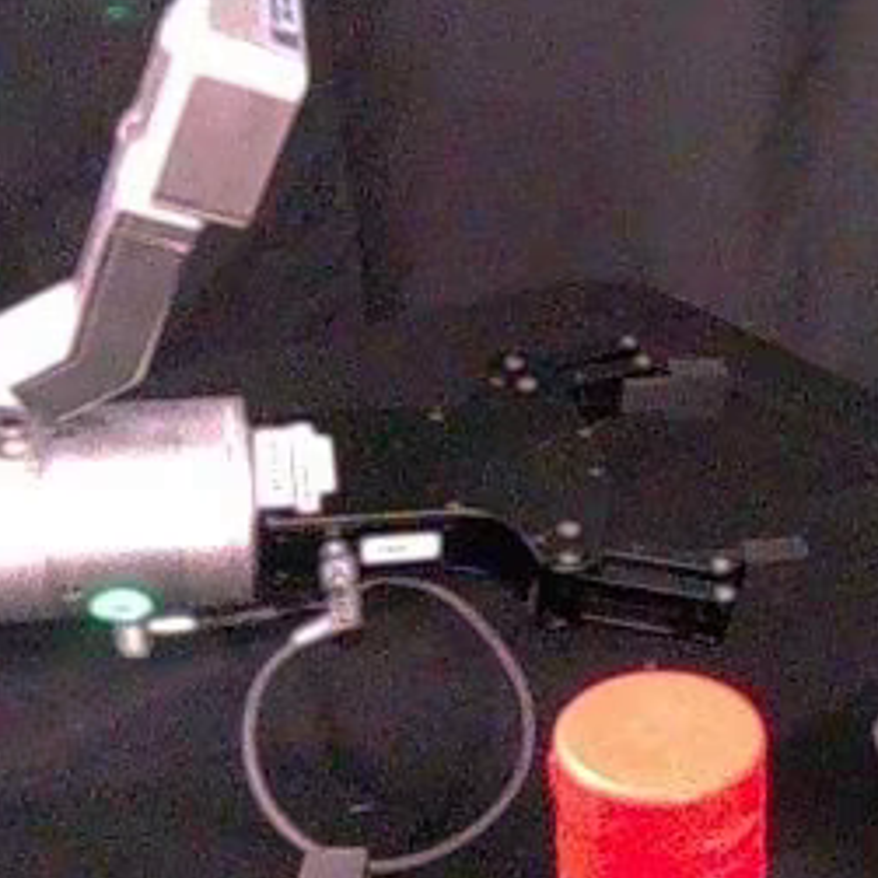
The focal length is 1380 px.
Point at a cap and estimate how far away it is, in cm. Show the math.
Pixel: (662, 746)
Edge pixels: (554, 802), (764, 802)
Size in the image = 764 - 554 = 210 px
Actual size ≈ 2.8 cm
Distance = focal length * actual size / size in the image = 1380 * 2.8 / 210 = 18.4 cm
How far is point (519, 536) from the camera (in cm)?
37.2
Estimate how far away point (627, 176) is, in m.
0.878
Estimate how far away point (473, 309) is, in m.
0.860
